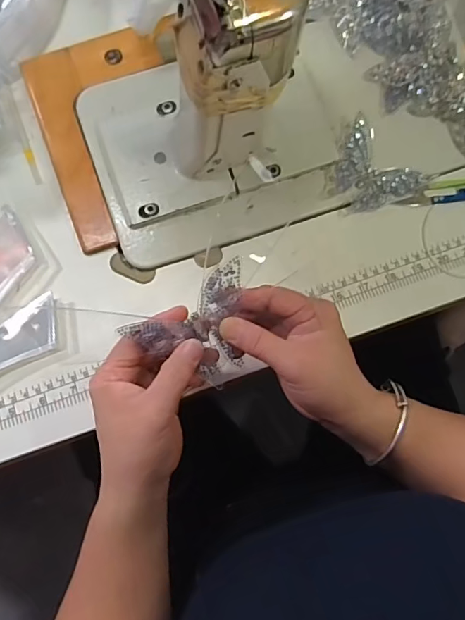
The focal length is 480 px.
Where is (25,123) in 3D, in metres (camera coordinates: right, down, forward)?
(-0.196, -0.176, 0.452)

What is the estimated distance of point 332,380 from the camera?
32.0 cm

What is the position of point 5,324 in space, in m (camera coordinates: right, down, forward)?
(-0.189, 0.012, 0.400)

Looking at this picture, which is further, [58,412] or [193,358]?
[58,412]

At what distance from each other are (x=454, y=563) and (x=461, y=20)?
462mm

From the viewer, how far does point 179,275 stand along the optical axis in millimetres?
418

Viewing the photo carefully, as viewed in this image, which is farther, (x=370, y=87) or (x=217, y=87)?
(x=370, y=87)

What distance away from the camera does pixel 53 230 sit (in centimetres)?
42.5

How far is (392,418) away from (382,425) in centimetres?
1.1

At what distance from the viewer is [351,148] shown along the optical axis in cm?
43.3

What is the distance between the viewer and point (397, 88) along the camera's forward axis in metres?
0.44

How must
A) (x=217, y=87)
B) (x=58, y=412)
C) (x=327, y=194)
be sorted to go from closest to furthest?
(x=217, y=87) → (x=58, y=412) → (x=327, y=194)

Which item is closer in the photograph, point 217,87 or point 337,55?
point 217,87

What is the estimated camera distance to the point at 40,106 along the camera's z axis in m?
0.43

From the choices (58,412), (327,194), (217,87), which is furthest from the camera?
(327,194)

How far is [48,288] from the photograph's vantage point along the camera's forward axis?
0.41 metres

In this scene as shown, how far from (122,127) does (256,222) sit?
5.70 inches

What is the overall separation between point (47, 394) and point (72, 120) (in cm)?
24.3

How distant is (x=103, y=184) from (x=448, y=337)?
49.2cm

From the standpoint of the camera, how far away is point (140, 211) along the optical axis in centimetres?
41.6

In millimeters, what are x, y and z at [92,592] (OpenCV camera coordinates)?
(-98, 197, 334)

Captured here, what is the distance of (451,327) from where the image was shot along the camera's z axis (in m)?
0.64

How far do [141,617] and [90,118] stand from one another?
15.95 inches
